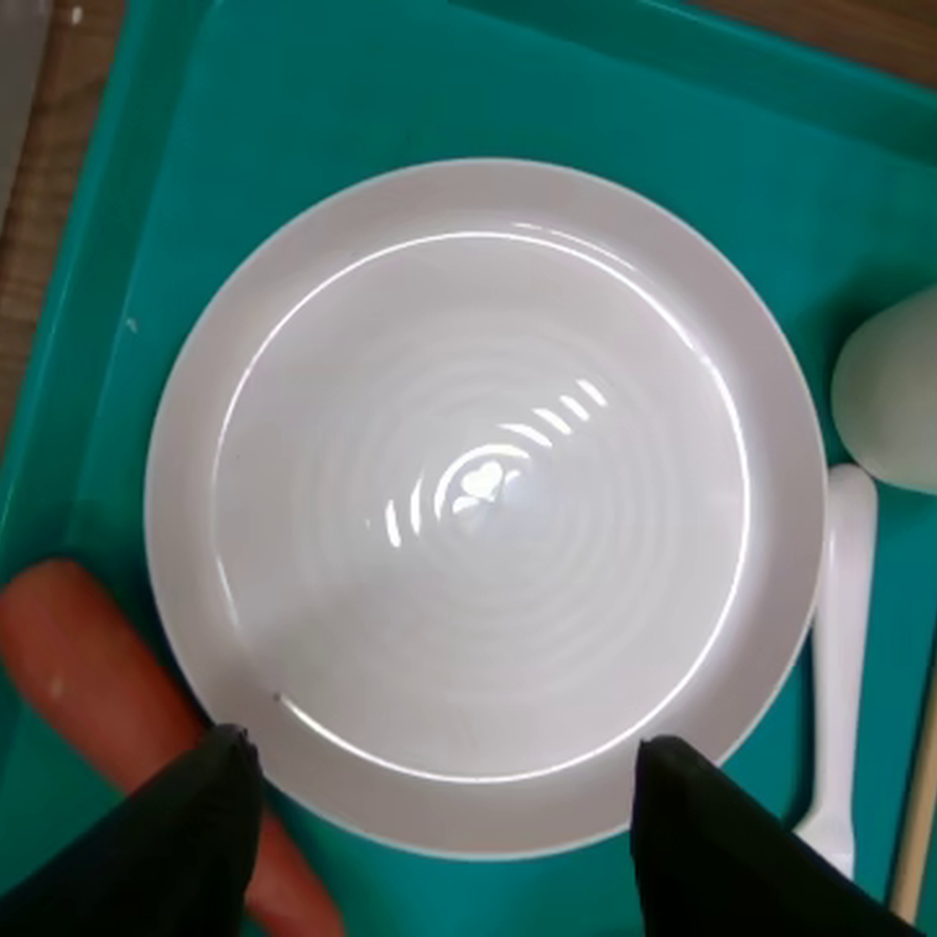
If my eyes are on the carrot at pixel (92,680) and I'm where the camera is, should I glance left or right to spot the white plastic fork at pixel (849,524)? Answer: right
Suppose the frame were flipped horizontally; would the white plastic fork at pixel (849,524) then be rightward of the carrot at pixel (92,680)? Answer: no
